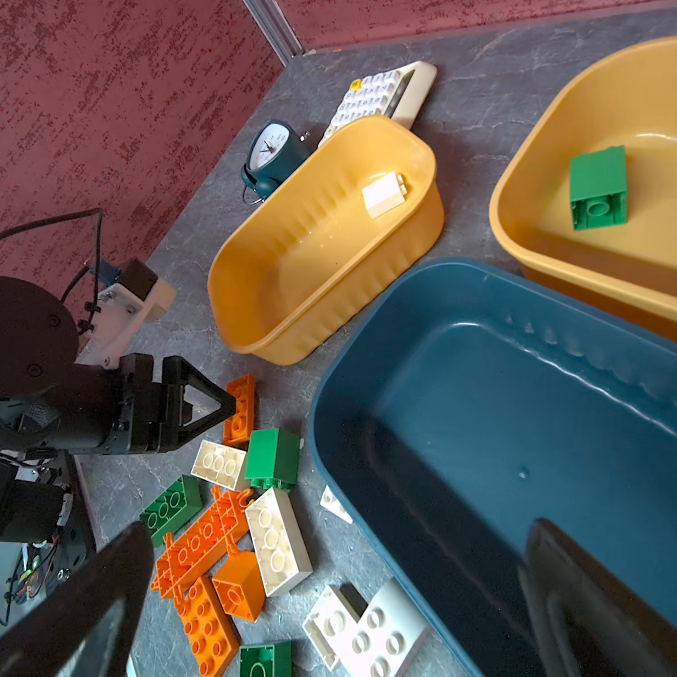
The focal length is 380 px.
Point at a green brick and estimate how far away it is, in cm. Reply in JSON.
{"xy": [272, 464], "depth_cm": 31.0}
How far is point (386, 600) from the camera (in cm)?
23.6
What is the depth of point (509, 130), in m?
0.36
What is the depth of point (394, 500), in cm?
26.6
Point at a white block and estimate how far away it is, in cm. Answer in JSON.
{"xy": [272, 520], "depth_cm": 30.0}
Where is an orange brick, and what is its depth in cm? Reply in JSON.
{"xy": [208, 628], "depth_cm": 30.0}
